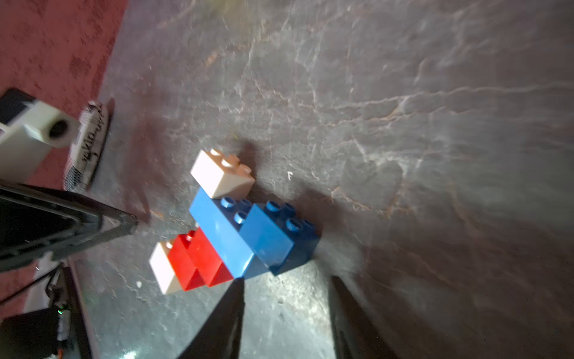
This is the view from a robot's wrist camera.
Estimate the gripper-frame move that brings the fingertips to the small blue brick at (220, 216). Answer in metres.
left: 0.040, up: 0.011, forward: 0.038
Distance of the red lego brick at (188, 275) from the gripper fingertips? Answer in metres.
0.074
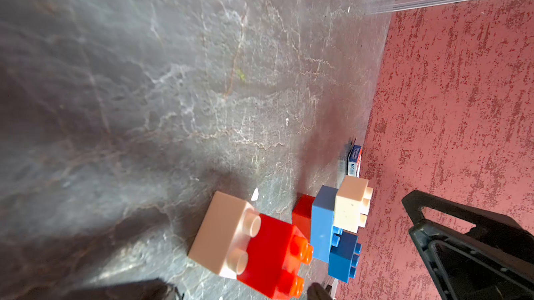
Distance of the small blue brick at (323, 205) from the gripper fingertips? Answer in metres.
0.129
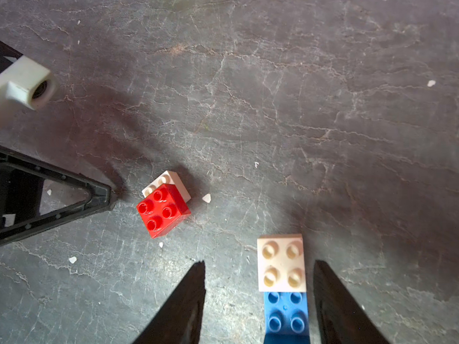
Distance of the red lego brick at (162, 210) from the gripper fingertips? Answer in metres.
0.122
